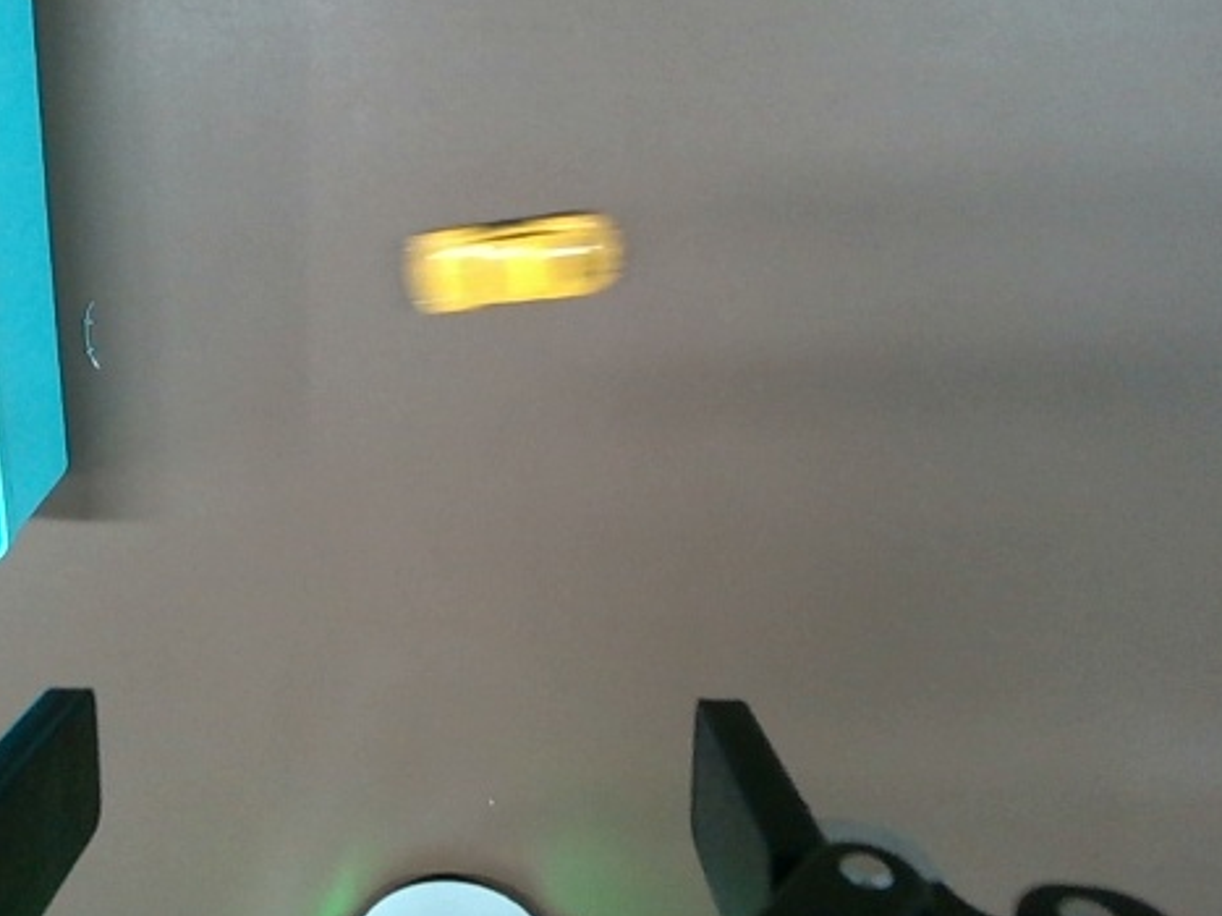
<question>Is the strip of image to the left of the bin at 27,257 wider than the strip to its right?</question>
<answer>no</answer>
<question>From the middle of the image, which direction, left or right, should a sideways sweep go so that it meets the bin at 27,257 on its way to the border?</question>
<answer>left</answer>
